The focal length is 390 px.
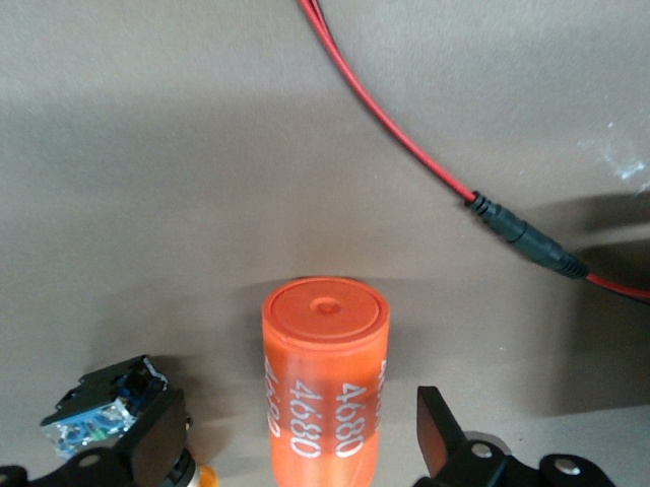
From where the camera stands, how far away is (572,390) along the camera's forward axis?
0.632 feet

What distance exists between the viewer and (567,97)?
137 mm

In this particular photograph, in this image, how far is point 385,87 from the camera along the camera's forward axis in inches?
5.26

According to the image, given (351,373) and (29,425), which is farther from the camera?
(29,425)

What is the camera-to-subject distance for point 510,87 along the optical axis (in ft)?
0.444

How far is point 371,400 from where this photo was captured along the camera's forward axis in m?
0.140

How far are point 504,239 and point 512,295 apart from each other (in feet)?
0.091

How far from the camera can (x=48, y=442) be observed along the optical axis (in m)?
0.194

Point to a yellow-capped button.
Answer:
(207,477)

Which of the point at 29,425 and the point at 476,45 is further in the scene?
the point at 29,425

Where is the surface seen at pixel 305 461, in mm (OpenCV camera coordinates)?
(-8, 78, 144)

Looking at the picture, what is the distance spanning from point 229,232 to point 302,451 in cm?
8.6

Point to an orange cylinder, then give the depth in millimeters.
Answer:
(325, 397), 131 millimeters

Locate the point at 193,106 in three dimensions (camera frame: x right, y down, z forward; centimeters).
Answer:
(-4.6, -4.9, 13.4)

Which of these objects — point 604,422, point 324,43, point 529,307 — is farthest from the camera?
point 604,422

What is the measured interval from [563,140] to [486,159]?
0.093 ft

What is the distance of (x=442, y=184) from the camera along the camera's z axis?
14.8 cm

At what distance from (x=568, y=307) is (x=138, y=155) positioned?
18.7 centimetres

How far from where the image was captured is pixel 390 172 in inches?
5.74
